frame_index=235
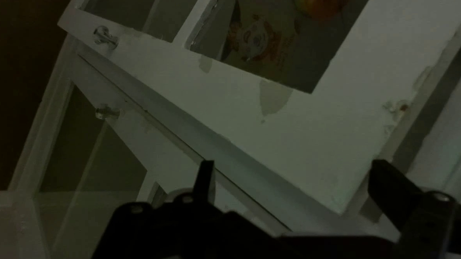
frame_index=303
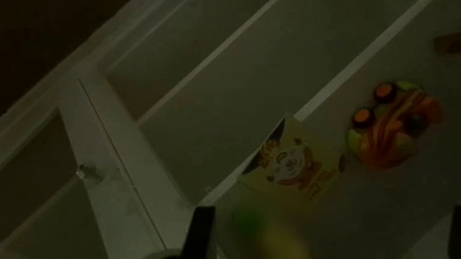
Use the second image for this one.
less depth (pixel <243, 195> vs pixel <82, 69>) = Pixel <243, 195>
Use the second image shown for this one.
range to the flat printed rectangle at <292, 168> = 0.553 m
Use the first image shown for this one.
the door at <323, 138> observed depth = 0.179 m
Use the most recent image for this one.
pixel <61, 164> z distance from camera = 0.823 m
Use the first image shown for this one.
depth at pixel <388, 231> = 0.200 m
